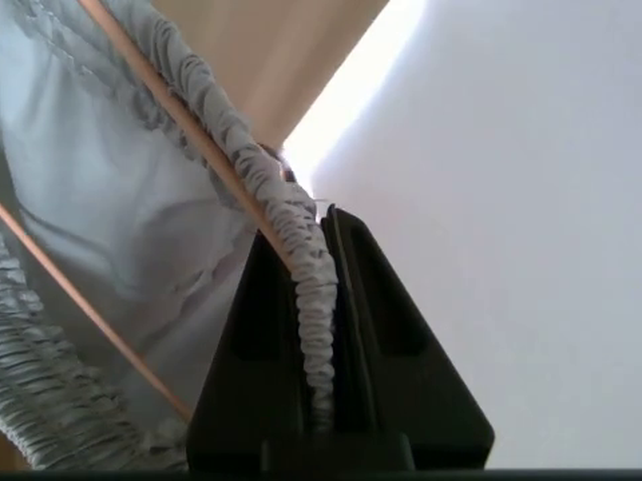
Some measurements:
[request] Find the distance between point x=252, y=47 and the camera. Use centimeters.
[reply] Depth: 107.3 centimeters.
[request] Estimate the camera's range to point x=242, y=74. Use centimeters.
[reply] 114.8 centimeters from the camera.
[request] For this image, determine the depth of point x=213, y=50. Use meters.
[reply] It's about 1.042 meters away.
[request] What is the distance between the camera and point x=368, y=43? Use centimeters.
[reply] Roughly 104.5 centimeters.
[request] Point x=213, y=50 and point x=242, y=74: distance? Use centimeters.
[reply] Somewhere around 12.1 centimeters.
